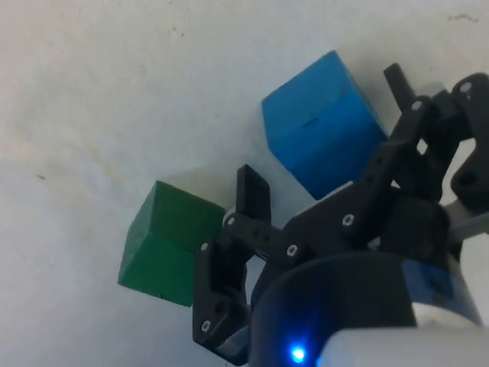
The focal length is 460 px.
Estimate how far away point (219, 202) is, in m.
0.310
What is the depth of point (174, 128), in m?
0.273
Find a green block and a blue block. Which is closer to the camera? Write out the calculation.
Green block: at (176, 221), depth ≈ 27.6 cm
Blue block: at (325, 134), depth ≈ 22.4 cm
Comparison: 22.4 < 27.6
Closer to the camera: blue block
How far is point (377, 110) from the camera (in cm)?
27.5
